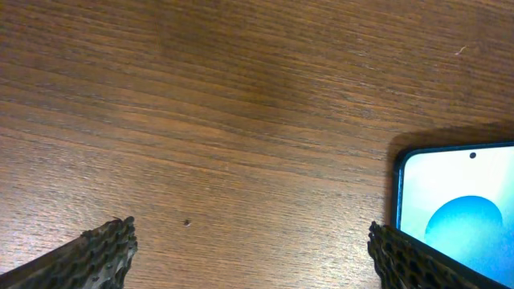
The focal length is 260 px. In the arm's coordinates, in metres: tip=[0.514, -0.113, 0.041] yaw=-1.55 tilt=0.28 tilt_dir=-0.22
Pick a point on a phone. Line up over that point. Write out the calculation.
Phone: at (452, 209)
Spot straight below the gripper: (250, 190)
Error right in the picture ≈ 0.111 m
Error up in the picture ≈ -0.010 m
Picture right, in the arm's axes = (cos(yaw), sin(yaw)) = (cos(-1.55), sin(-1.55)) = (0.021, -1.000)
Picture up, in the arm's axes = (-sin(yaw), cos(yaw)) = (1.000, 0.021)
Move = error right × picture right + error up × picture up = 0.111 × (0.021, -1.000) + (-0.010) × (1.000, 0.021) = (-0.008, -0.111) m
New position = tip + move = (0.514, -0.113) + (-0.008, -0.111) = (0.506, -0.224) m
Length of the move = √((-0.008)² + (-0.111)²) = 0.111 m
Lined up to begin with (within 0.02 m)? 0.111 ≥ 0.02, so no
